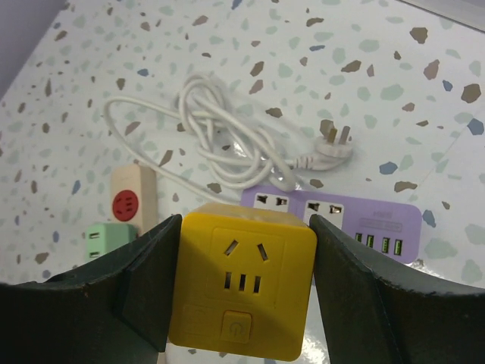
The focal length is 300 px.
### Pulling a string tight with the green plug as the anchor and the purple socket block at 380,219 as the far end, which way does it stretch in the image, right or left?
right

### Placing a thin print of this photo face up on a lightbox and looking down, which side would the beige power strip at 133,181 appear on: right or left?
left

### First claim: the beige power strip is closer to the camera than the yellow cube adapter. Second claim: the yellow cube adapter is closer to the camera than the beige power strip. Which should be rejected, the second claim or the first claim?
the first claim

### If a tool must reach the purple socket block at 380,219 from the side not facing the green plug, is that left or right, from the camera's view?
right

### Suppose you list the objects from nearest to farthest relative to the camera. Is the beige power strip listed earlier than the yellow cube adapter?
no

### To get the beige power strip sliding away from the yellow cube adapter, which side of it do I hit, right or left, camera view?
right

